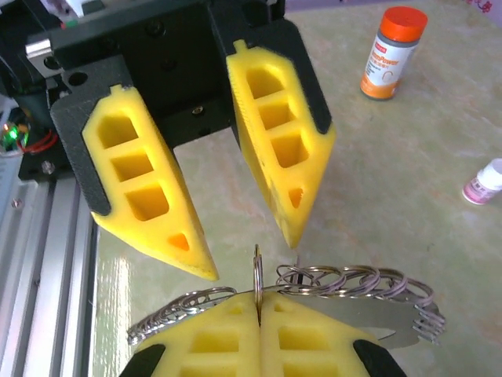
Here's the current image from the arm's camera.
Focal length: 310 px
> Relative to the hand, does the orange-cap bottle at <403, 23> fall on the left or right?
right
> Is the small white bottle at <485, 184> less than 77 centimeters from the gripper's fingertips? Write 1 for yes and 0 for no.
1
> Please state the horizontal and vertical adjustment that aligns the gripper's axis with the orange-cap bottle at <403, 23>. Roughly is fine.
right 7 inches and up 4 inches
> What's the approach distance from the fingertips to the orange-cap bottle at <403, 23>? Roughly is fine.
around 13 inches
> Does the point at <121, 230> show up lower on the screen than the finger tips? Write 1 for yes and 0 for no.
0
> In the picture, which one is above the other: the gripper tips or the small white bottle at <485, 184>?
the small white bottle at <485, 184>
